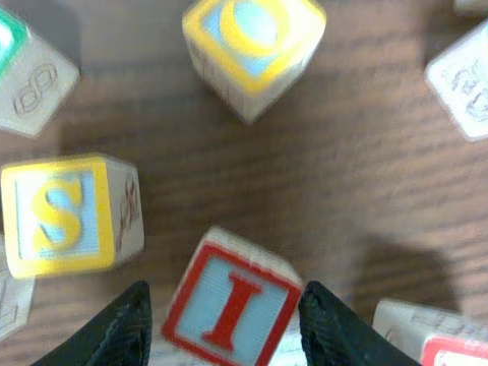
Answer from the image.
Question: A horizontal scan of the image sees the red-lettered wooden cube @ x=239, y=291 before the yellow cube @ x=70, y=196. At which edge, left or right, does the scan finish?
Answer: left

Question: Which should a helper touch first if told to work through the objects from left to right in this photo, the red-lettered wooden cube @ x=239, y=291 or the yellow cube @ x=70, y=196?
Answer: the yellow cube

